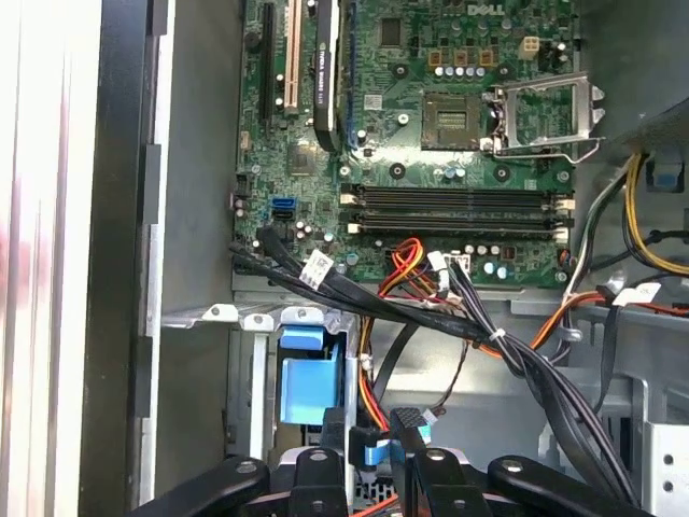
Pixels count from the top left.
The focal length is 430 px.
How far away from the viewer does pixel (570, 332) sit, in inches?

10.7 in.

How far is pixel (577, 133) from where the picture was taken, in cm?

28.4 cm.

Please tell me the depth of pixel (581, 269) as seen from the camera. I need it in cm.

29.4 cm.

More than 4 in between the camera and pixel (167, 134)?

Yes.

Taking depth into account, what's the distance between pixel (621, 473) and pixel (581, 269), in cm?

14.0 cm.

